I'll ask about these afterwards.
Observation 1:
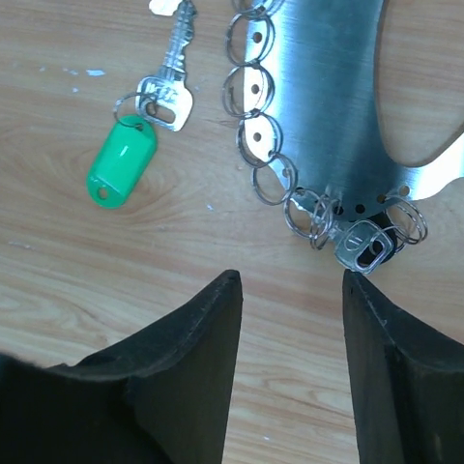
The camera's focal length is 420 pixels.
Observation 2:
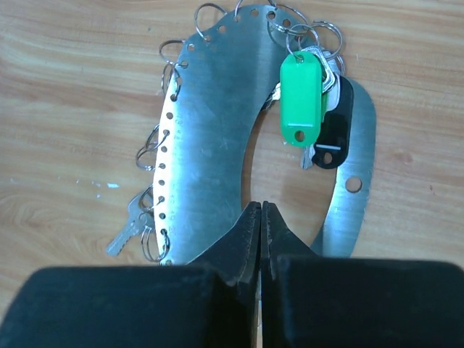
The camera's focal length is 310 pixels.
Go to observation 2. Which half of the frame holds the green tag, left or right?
Right
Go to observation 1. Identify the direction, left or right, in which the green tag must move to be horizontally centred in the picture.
Right
